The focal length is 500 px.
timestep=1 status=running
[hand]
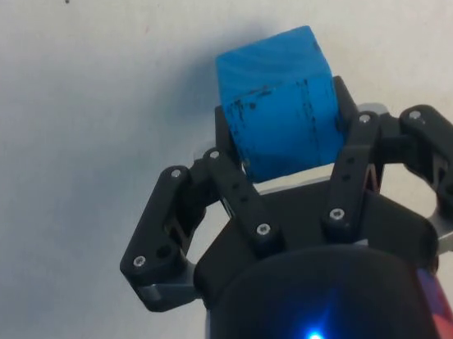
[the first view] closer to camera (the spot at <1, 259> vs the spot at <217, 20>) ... The spot at <217, 20>.
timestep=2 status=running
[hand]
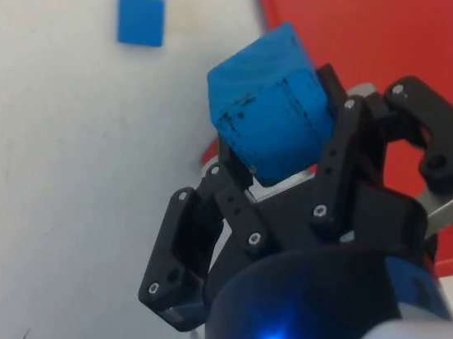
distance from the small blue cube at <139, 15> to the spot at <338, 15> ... 13 cm.
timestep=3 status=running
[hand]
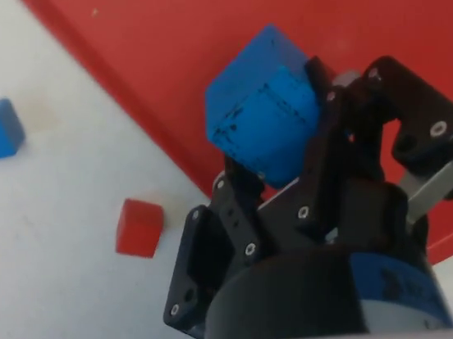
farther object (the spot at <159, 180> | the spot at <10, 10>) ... The spot at <159, 180>.
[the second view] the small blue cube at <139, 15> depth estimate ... 30 cm.
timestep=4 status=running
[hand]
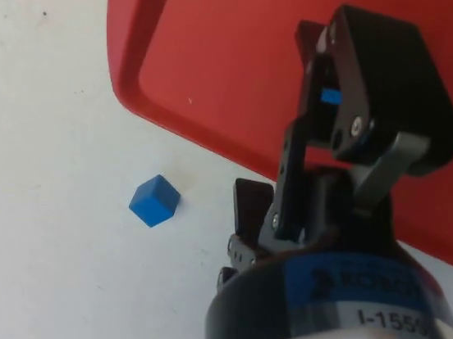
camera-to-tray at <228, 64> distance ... 37 cm.
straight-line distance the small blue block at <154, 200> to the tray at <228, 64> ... 13 cm.
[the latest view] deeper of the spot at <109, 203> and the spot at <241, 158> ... The spot at <109, 203>.
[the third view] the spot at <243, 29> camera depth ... 32 cm.
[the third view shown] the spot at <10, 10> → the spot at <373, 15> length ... 23 cm.
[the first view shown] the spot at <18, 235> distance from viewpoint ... 35 cm.
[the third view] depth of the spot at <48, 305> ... 42 cm.
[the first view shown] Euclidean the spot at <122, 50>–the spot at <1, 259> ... 18 cm.
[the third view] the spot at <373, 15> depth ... 33 cm.
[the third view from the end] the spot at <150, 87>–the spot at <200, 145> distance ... 6 cm.
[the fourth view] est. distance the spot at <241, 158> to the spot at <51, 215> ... 21 cm.
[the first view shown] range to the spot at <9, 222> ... 34 cm.
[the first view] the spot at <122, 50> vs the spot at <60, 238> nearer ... The spot at <122, 50>.
